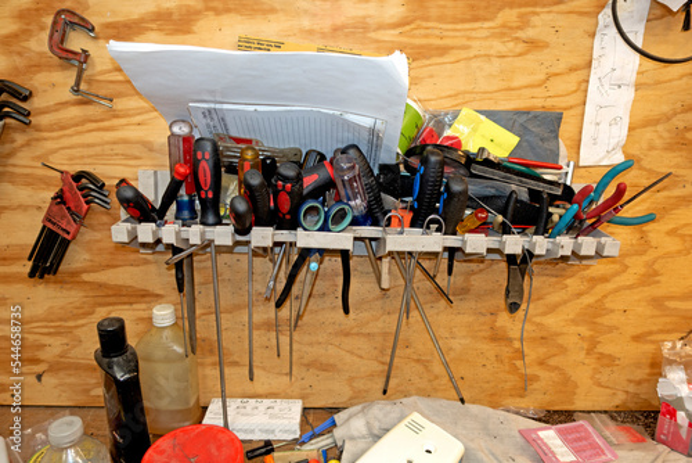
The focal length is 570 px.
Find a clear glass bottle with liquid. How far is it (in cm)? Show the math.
Position in the image: (168, 374)
Edges: (161, 305), (173, 429)
Span in pixels = √((173 - 161)² + (429 - 305)²) = 125 px
Real span ≈ 13.5 cm
Distance from the camera = focal length · real span / span in pixels = 570 · 13.5 / 125 = 61.6 cm
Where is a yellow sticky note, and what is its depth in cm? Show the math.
Position in the image: (482, 133)
Edges: (454, 121), (514, 147)
Span in pixels = √((514 - 454)² + (147 - 121)²) = 65 px
Real span ≈ 6.7 cm
Distance from the camera = focal length · real span / span in pixels = 570 · 6.7 / 65 = 58.8 cm
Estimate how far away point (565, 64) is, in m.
0.590
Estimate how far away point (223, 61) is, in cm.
48.1
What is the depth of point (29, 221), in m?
0.616
